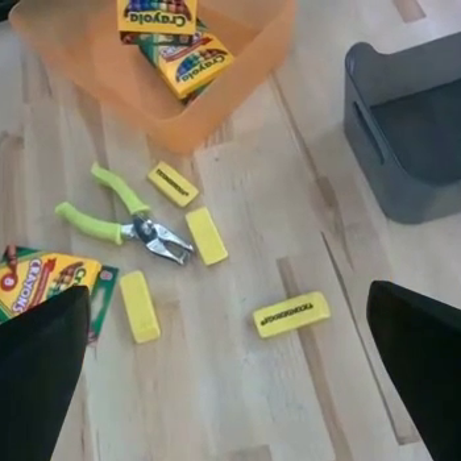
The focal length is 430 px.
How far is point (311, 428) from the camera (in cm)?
31.0
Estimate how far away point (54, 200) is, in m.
0.424
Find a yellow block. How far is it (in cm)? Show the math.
Pixel: (303, 310)
Opposite edges: (257, 326), (326, 302)
Apparent size = √((326 − 257)² + (326 − 302)²) = 73 px
True size ≈ 5.7 cm
Depth = focal length × true size ÷ apparent size = 430 × 5.7 ÷ 73 = 33.6 cm
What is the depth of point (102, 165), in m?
0.431
